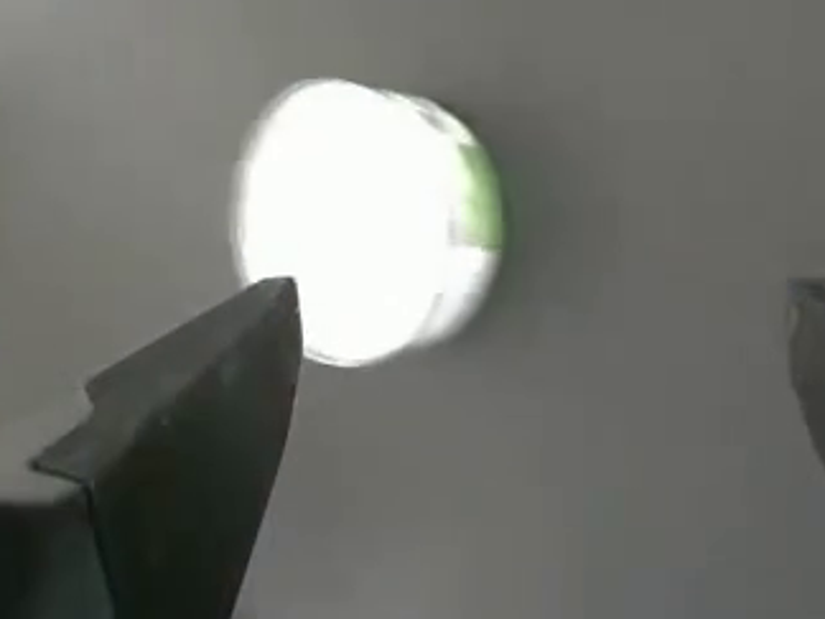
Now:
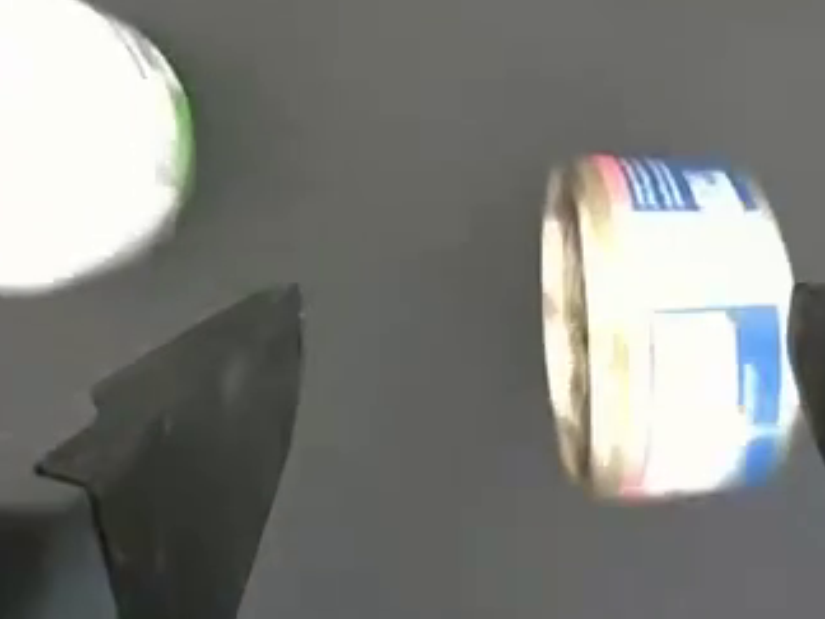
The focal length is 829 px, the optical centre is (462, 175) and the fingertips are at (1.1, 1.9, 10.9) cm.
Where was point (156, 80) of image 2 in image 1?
[442, 139]
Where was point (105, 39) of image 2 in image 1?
[394, 113]
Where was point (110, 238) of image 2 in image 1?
[424, 302]
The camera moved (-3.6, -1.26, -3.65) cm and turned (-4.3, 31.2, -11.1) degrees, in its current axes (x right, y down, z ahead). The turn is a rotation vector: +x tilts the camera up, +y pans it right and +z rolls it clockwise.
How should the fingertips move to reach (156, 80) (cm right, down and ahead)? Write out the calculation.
Same point in image 1: (442, 139)
Lens distortion: small
Without the rotation = (442, 139) rotated by (4.3, -31.2, 11.1) degrees = (-50, 9)
Parallax in x = -50 − 156 = -206 px
Pixels from centre = -50 − 462 = -512 px
Depth = (focal length × move right − pixels from centre × move ahead) ÷ parallax = (829 × (-3.6) − (-512) × (-3.65)) ÷ (-206) = (-2984.4 − 1868.8) ÷ (-206) = -4853.2 ÷ (-206) = 23.6 cm
Right of the camera = (x − centre x) × depth ÷ focal length = (156 − 462) × 23.6 ÷ 829 = -8.7 cm
Down from the camera = (y − centre y) × depth ÷ focal length = (80 − 175) × 23.6 ÷ 829 = -2.7 cm
From the fingertips = (right, down, depth) − fingertips = (-8.7, -2.7, 23.6) − (1.1, 1.9, 10.9) = (-9.8, -4.6, 12.7) cm
If I closed now, would that point be between the fingertips? no
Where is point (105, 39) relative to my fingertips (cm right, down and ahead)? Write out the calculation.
Same point in image 1: (394, 113)
Lens distortion: small
Without the rotation = (394, 113) rotated by (4.3, -31.2, 11.1) degrees = (-113, -39)
Parallax in x = -113 − 105 = -218 px
Pixels from centre = -113 − 462 = -575 px
Depth = (focal length × move right − pixels from centre × move ahead) ÷ parallax = (829 × (-3.6) − (-575) × (-3.65)) ÷ (-218) = (-2984.4 − 2098.75) ÷ (-218) = -5083.15 ÷ (-218) = 23.3 cm
Right of the camera = (x − centre x) × depth ÷ focal length = (105 − 462) × 23.3 ÷ 829 = -10.0 cm
Down from the camera = (y − centre y) × depth ÷ focal length = (39 − 175) × 23.3 ÷ 829 = -3.8 cm
From the fingertips = (right, down, depth) − fingertips = (-10.0, -3.8, 23.3) − (1.1, 1.9, 10.9) = (-11.1, -5.7, 12.4) cm
If I closed now, would that point be between the fingertips? no
